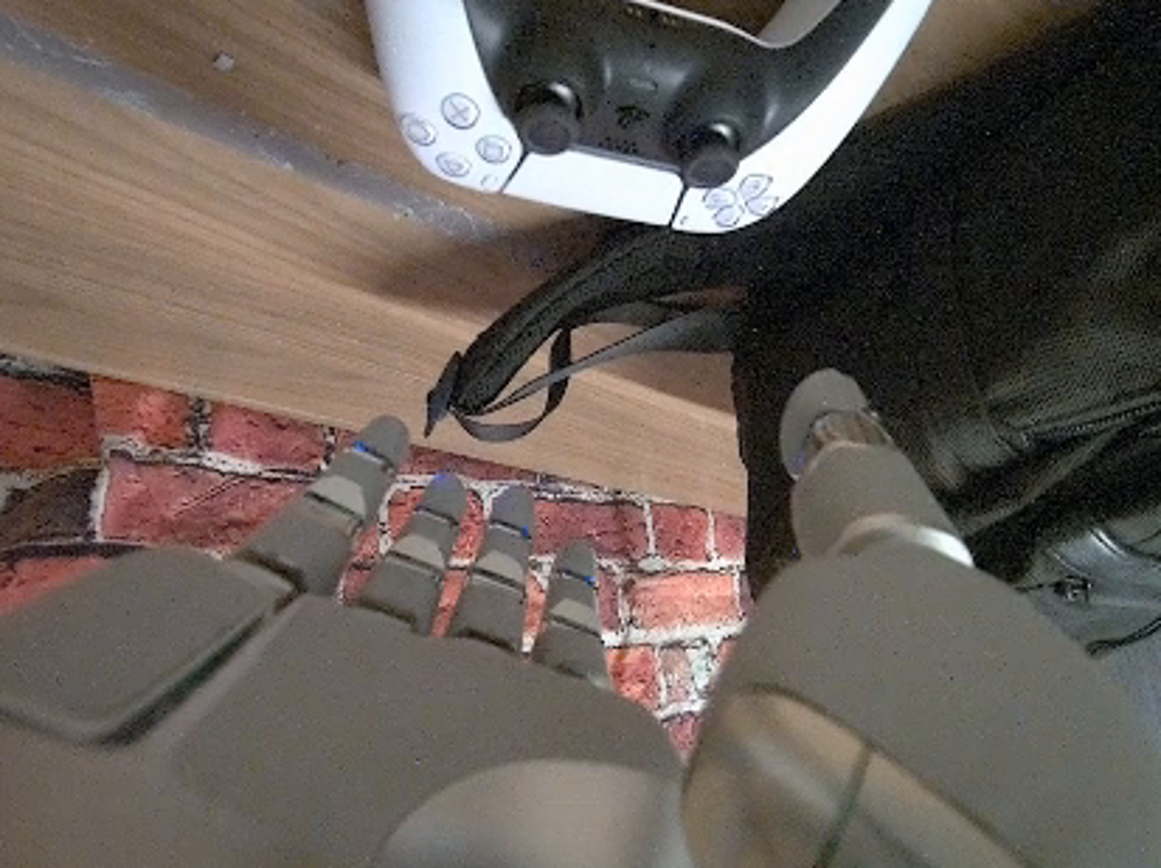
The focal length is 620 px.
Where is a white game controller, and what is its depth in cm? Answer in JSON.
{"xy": [591, 102], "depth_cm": 17.6}
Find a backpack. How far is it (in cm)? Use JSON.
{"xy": [1108, 257], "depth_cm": 19.2}
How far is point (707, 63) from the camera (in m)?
0.175
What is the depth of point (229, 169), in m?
0.260
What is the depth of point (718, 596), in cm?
72.4
